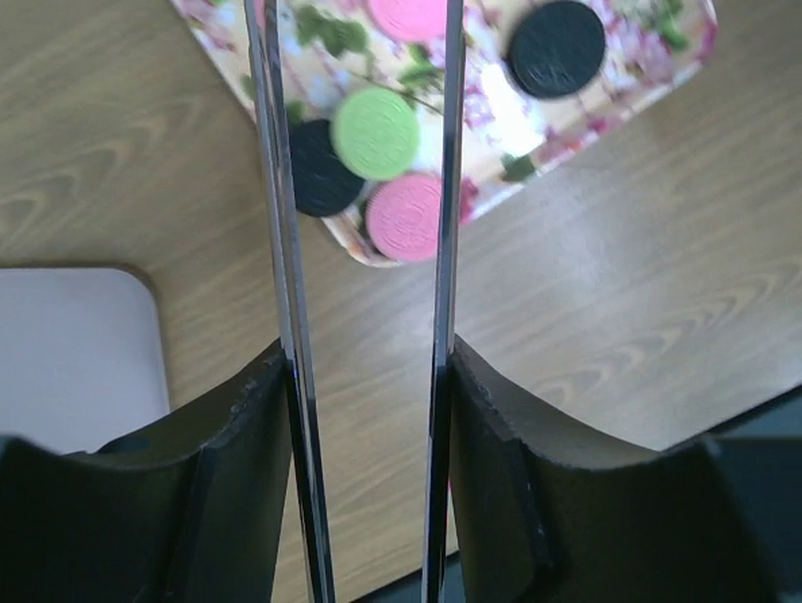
**Question:** Which image half, left or right, should the arm drop a lid in so it is on the other side from the part of the floral tray seen at (650, 0)?
**Answer:** left

**Question:** Right or left: which direction should I push the black cookie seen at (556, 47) to widen its gap from the photo's centre line?
**Answer:** right

